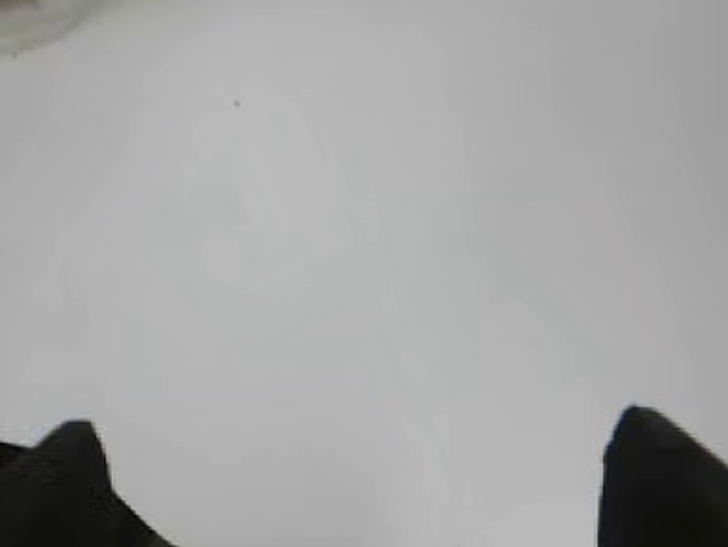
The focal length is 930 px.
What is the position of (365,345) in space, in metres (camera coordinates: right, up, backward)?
(0.001, -0.022, -0.283)

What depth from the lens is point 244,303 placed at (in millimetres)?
283

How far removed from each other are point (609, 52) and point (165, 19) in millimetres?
128

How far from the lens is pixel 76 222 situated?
280 mm

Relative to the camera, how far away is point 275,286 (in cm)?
28.1

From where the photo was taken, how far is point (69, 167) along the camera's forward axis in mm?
277

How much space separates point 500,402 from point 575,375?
0.080 feet

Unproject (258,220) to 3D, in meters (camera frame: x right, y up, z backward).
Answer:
(-0.032, 0.016, -0.278)

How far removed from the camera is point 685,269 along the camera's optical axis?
0.906ft

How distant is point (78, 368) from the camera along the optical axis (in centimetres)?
28.8

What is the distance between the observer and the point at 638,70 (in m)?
0.268

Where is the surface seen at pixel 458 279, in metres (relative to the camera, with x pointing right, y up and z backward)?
(0.028, -0.002, -0.279)

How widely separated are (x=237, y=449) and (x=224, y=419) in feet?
0.035

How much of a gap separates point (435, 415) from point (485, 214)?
64 mm

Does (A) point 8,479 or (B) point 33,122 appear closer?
(A) point 8,479

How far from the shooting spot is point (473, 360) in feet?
0.927

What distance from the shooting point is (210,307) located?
0.929 feet

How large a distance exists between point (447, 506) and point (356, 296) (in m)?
0.073

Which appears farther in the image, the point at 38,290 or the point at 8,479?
the point at 38,290
